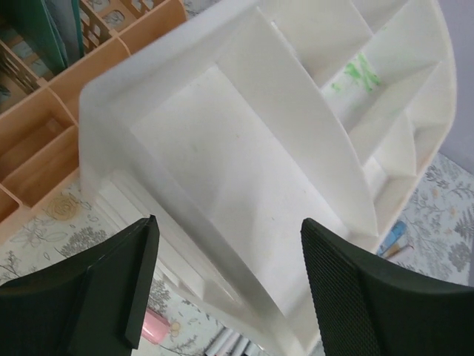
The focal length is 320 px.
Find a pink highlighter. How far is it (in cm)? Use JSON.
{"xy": [155, 328], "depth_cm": 34.3}
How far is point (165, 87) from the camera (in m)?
0.16
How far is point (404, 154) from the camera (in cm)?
22.9
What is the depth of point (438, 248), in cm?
57.5
